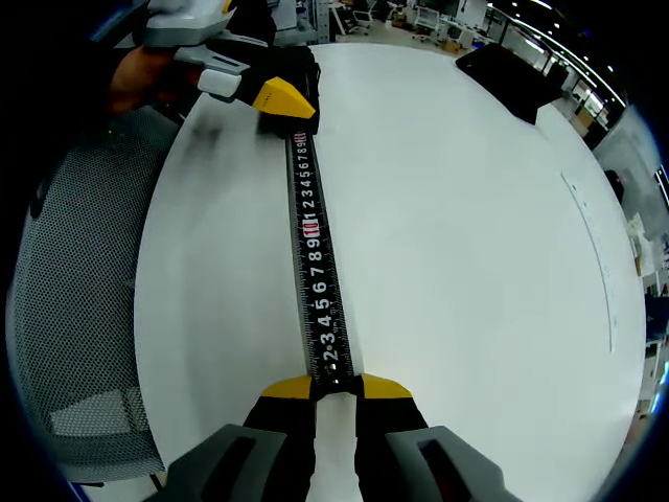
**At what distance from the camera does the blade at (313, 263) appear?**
13.0 centimetres

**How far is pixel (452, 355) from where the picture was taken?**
13.0 centimetres

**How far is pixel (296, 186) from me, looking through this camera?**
14.9 centimetres

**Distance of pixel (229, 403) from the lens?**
12.2 centimetres

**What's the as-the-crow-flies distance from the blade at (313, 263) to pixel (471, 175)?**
17.5 centimetres

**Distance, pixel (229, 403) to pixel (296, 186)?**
16.3 centimetres

